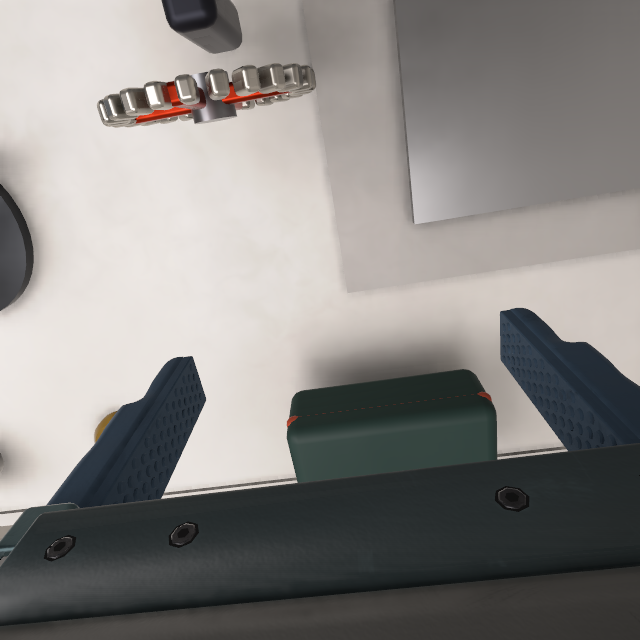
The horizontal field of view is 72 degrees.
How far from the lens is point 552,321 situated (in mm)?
454

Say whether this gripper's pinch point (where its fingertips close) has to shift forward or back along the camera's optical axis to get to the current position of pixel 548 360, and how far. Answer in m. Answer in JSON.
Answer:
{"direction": "back", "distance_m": 0.043}

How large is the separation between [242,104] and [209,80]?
4.16 inches

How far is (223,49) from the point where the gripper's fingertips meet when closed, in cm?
26.4

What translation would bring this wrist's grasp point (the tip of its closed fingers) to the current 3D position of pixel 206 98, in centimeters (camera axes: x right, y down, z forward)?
(-7.4, -14.0, 8.8)

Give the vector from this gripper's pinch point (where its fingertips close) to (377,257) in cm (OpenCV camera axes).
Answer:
(4.6, -7.4, 26.4)

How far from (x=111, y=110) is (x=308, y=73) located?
105mm

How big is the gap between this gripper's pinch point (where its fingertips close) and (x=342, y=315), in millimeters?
295

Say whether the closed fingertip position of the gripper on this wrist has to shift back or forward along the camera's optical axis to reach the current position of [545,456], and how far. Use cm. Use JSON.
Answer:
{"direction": "back", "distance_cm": 9.1}

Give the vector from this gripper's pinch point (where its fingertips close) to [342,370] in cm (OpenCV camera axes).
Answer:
(1.5, 4.1, 32.0)

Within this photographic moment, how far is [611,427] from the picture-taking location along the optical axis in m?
0.09

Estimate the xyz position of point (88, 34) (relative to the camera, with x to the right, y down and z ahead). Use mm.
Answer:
(-190, -235, 363)

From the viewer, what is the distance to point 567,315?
451 millimetres

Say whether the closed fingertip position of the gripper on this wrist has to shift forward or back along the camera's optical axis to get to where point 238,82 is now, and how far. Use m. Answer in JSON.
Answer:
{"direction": "forward", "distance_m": 0.052}

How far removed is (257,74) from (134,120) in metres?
0.10

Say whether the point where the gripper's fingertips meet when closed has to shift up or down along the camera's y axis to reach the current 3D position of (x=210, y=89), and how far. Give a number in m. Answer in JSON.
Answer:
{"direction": "up", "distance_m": 0.123}

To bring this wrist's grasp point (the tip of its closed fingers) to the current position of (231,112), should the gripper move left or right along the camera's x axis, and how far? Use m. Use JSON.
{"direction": "left", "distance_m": 0.061}

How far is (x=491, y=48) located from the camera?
347 mm

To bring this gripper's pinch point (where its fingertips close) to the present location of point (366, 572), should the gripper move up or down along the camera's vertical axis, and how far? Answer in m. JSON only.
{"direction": "down", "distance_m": 0.020}

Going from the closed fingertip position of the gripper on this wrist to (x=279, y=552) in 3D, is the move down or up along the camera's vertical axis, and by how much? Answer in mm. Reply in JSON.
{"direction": "down", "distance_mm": 20}
